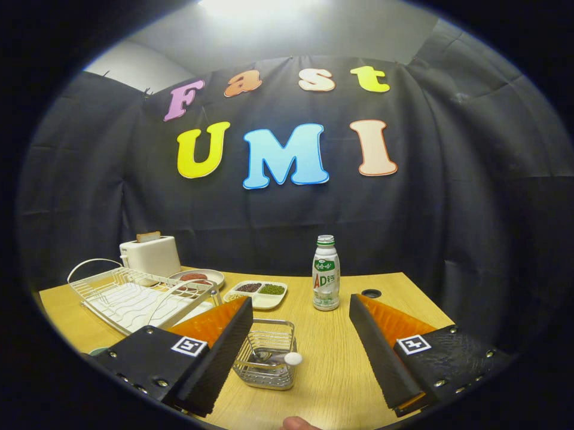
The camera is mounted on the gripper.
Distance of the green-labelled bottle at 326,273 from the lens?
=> approx. 38.8 cm
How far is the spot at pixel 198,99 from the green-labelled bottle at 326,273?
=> approx. 117.0 cm
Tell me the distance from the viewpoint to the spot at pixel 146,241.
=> approx. 54.6 cm
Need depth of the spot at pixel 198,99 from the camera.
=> approx. 83.9 cm
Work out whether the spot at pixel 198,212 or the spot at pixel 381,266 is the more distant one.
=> the spot at pixel 198,212
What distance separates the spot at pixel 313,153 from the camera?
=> approx. 74.5 cm
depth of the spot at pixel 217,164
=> approx. 81.2 cm
